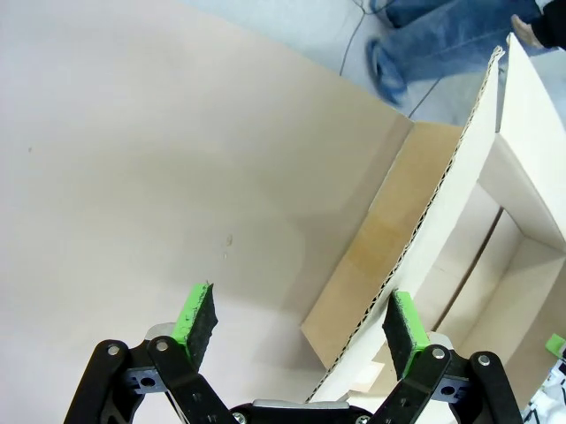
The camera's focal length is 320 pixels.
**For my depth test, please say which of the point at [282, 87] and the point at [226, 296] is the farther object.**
The point at [226, 296].

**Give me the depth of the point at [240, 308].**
30.2 centimetres.

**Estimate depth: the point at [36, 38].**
16.9 centimetres.

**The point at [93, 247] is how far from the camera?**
23.7 centimetres.

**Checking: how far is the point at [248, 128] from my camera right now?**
25.5 centimetres.

